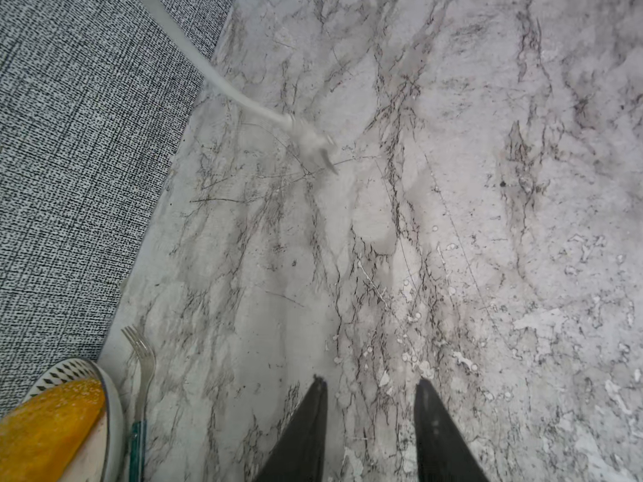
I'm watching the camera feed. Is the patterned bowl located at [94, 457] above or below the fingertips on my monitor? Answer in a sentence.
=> The patterned bowl located at [94, 457] appears below the fingertips in the photo.
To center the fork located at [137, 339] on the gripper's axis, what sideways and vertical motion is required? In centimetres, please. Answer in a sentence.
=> The sideways and vertical offset from the gripper's axis to the fork located at [137, 339] is 28.5 centimetres left and 18.7 centimetres down.
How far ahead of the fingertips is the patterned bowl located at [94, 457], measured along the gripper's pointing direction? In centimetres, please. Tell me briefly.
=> 11.9 centimetres.
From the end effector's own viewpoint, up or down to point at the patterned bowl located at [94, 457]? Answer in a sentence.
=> Go down.
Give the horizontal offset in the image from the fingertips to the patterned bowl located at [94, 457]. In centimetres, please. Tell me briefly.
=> Roughly 30.7 centimetres left.
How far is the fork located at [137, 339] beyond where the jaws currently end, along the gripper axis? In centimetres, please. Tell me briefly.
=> 20.1 centimetres.
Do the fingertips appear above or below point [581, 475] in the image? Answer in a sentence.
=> The fingertips appear above point [581, 475] in the image.
